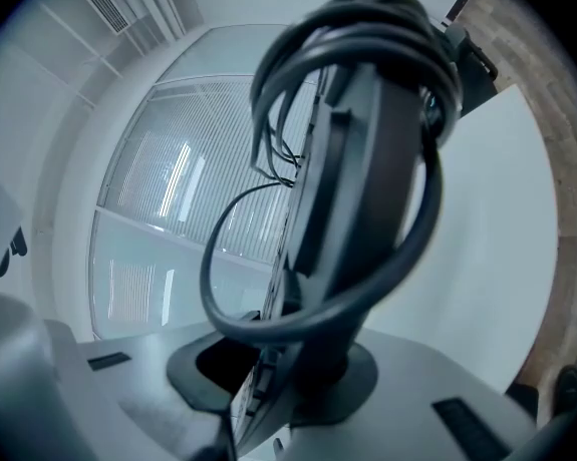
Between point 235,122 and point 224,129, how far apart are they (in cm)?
7.0

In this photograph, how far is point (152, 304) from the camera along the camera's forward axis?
2.039 feet

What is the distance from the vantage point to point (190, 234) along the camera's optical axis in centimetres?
65.1

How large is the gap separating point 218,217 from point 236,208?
96 mm

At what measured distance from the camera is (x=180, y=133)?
69.4 centimetres

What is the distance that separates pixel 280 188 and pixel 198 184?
417mm

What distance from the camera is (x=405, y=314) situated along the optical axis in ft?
1.77

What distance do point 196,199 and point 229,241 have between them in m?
0.28

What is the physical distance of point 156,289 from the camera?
62.9 centimetres

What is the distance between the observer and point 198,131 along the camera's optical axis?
690mm

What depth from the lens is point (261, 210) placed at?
2.144ft

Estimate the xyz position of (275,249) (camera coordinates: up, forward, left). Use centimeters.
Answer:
(-8.0, 64.1, 5.5)

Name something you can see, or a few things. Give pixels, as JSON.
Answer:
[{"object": "monitor", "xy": [342, 174]}]

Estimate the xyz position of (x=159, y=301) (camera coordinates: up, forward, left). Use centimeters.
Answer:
(-39.2, 62.4, 71.8)

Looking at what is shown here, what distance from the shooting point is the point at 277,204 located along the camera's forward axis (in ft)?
2.14
